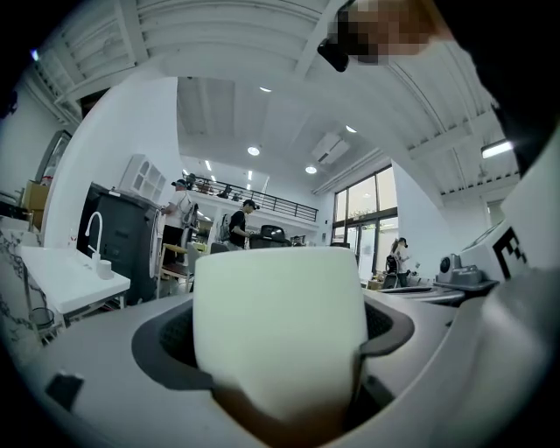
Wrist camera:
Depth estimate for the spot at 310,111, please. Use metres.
Maybe 3.80 metres.
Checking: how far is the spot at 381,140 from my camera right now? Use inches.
I'd say 49 inches.
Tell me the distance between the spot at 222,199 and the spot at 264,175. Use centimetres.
257 centimetres or so.
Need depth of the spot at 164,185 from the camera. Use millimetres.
Around 2410 millimetres.
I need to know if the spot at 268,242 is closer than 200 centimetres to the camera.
yes
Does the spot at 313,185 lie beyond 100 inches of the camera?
yes
